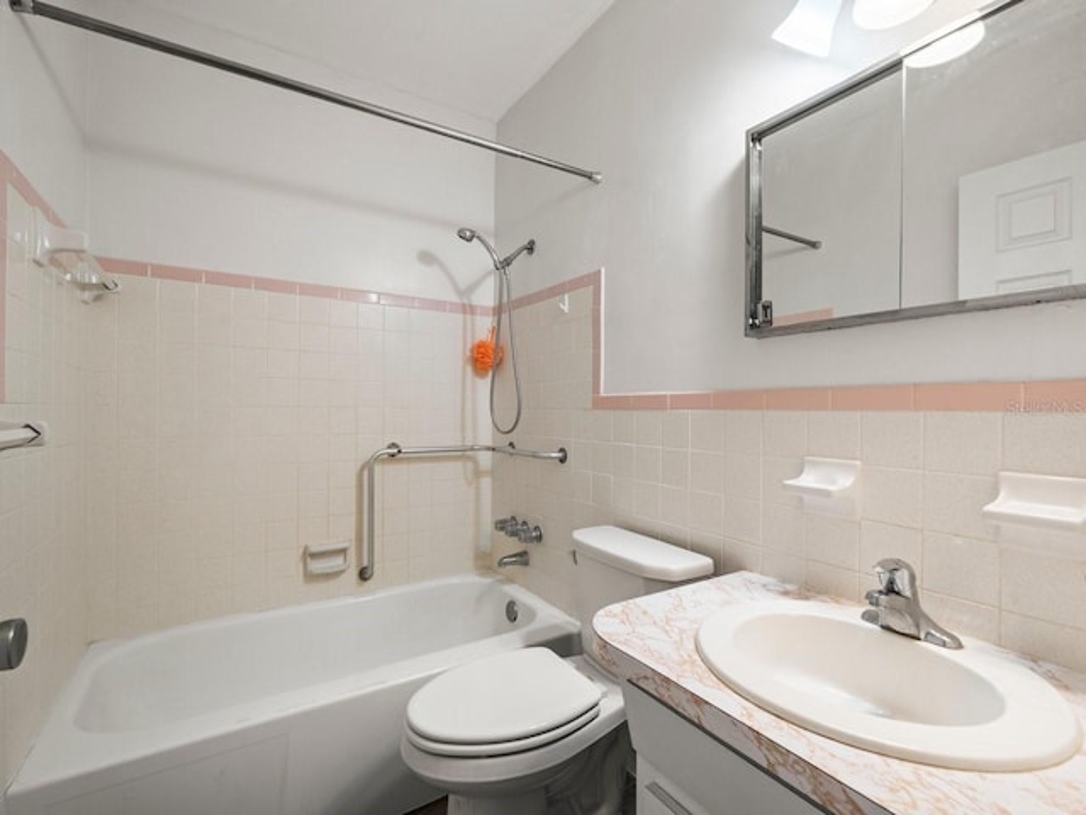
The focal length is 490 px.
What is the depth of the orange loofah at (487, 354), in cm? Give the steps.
Endpoints: (494, 326), (481, 376)
Physical span ~ 24.5 cm
Span in the image = sqrt((494 - 481)**2 + (376 - 326)**2) = 52 px
Depth = focal length * physical span / span in the image = 490 * 24.5 / 52 = 230.9 cm
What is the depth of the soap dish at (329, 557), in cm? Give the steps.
Endpoints: (303, 559), (350, 559)
Physical span ~ 19.1 cm
Span in the image = 350 - 303 = 47 px
Depth = focal length * physical span / span in the image = 490 * 19.1 / 47 = 199.1 cm
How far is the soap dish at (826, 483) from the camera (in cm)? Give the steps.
Endpoints: (782, 485), (859, 485)
Physical span ~ 15.8 cm
Span in the image = 859 - 782 = 77 px
Depth = focal length * physical span / span in the image = 490 * 15.8 / 77 = 100.5 cm
